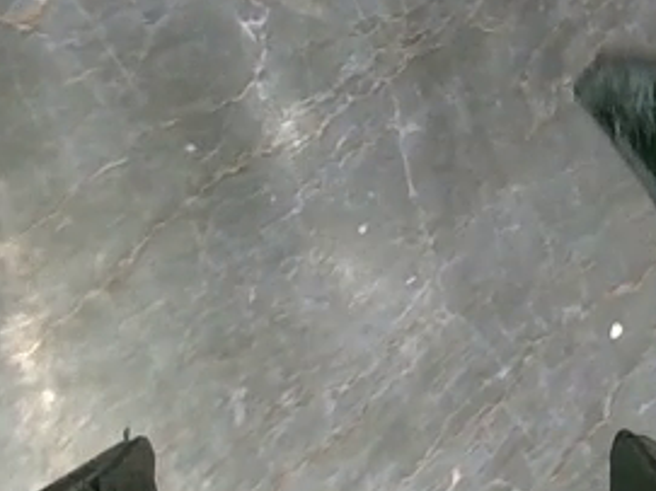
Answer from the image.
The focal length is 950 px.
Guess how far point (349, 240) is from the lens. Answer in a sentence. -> It's roughly 29.4 centimetres from the lens.
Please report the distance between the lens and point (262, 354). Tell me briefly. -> 27.8 centimetres, roughly.
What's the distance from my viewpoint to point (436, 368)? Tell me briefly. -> 31.8 centimetres or so.
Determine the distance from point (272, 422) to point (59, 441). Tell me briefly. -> approx 6.4 centimetres
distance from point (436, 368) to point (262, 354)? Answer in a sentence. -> They're about 7.0 centimetres apart.
